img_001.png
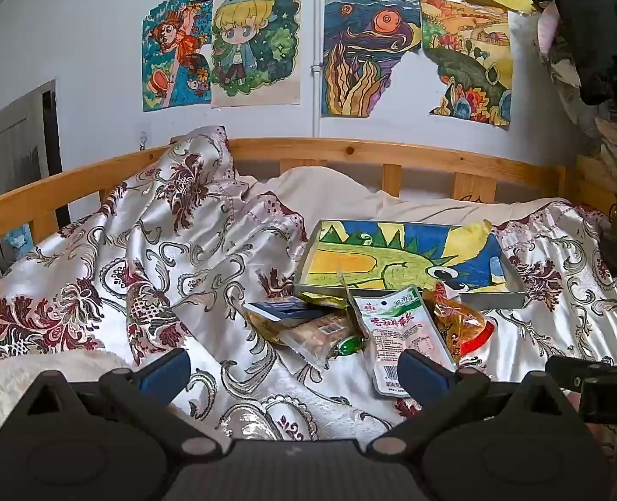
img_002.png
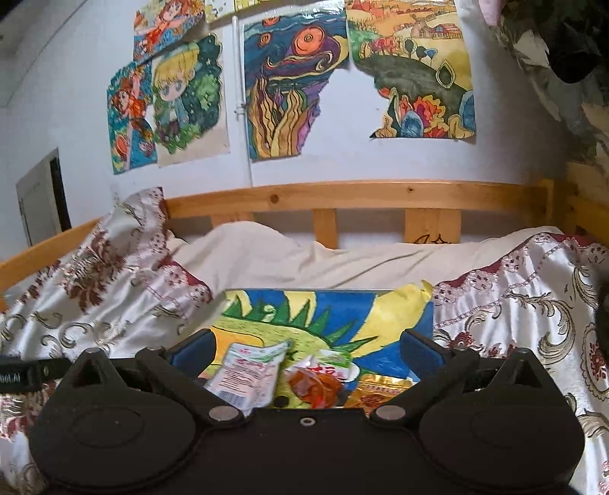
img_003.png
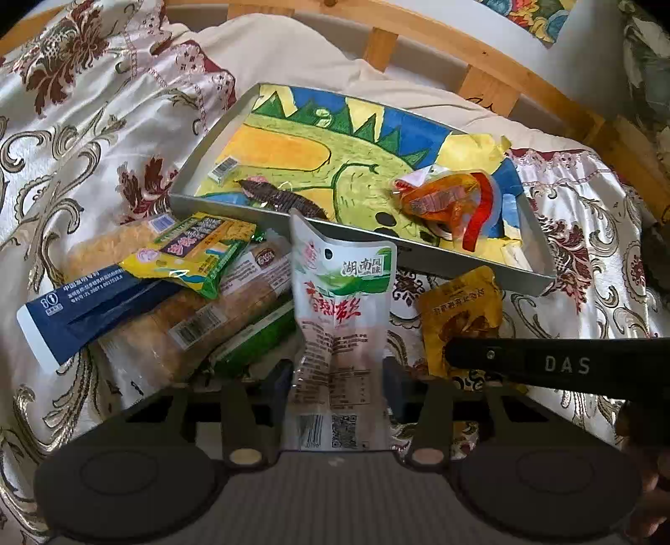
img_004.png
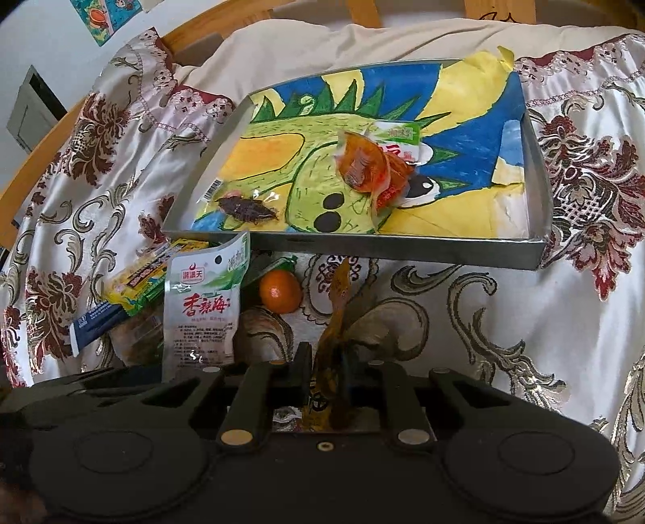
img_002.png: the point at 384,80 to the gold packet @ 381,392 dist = 0.582 m
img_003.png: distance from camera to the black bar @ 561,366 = 0.091 m
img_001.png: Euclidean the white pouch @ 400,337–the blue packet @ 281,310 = 0.145 m
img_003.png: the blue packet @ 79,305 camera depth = 0.110 m
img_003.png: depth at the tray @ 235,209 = 0.215 m
